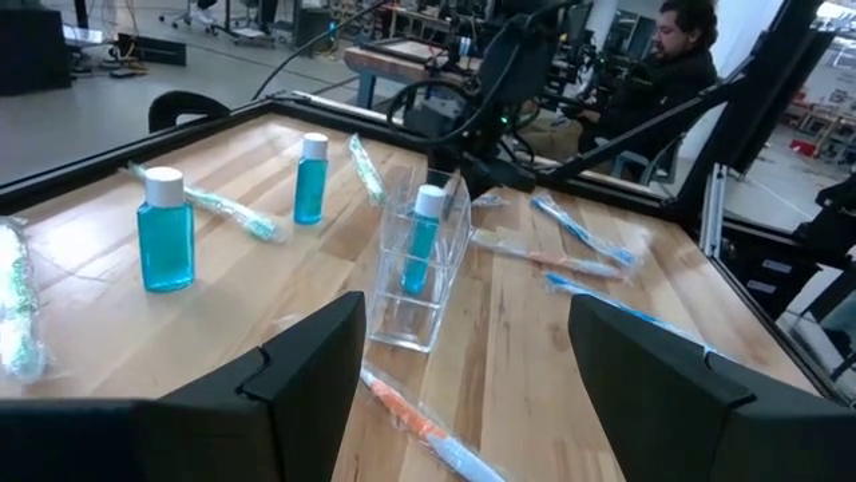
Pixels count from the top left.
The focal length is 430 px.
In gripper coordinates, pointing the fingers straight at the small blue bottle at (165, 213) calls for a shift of 192 millimeters left and 25 millimeters down.
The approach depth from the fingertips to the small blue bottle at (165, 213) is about 186 millimeters.
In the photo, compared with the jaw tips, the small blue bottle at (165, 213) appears higher.
